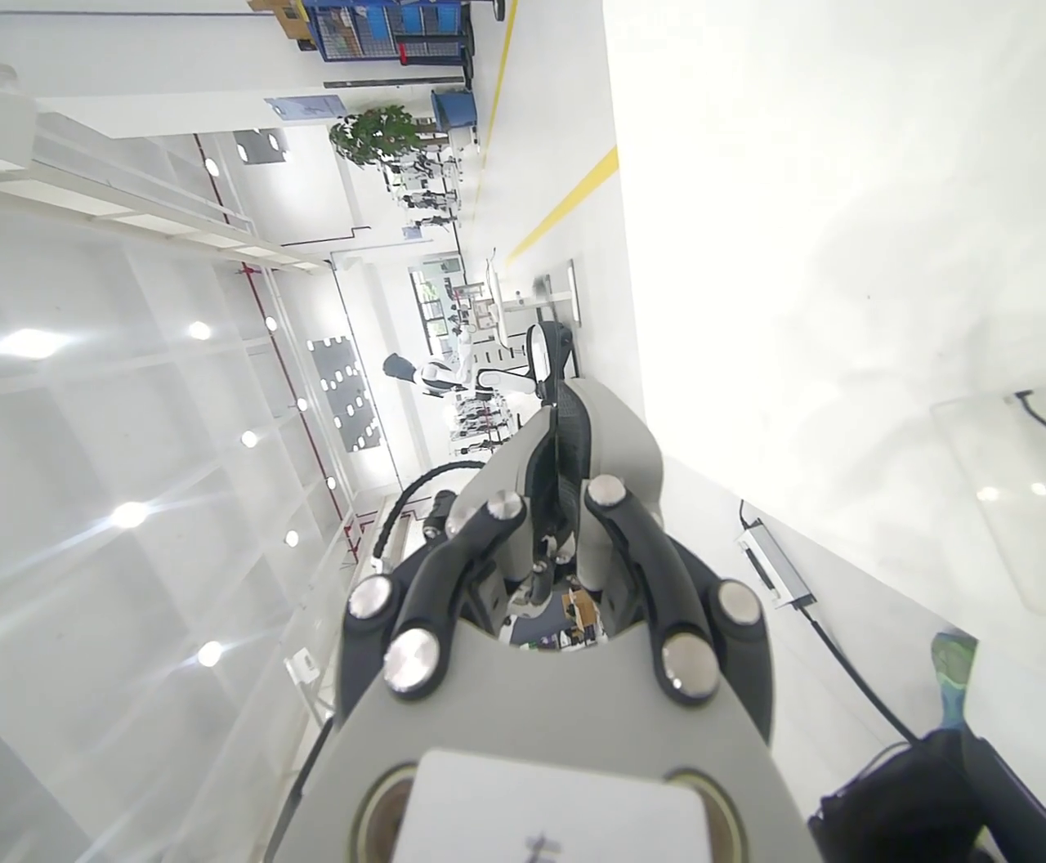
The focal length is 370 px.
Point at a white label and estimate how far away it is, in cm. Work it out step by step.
Location: (474, 807)
Opposite edges: (408, 806), (702, 806)
Apparent span = 702 - 408 = 294 px
True span ≈ 3.4 cm
Distance from the camera = focal length × true span / apparent span = 370 × 3.4 / 294 = 4.3 cm
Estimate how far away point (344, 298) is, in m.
6.259
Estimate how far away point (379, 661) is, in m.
0.062
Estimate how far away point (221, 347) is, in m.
4.925
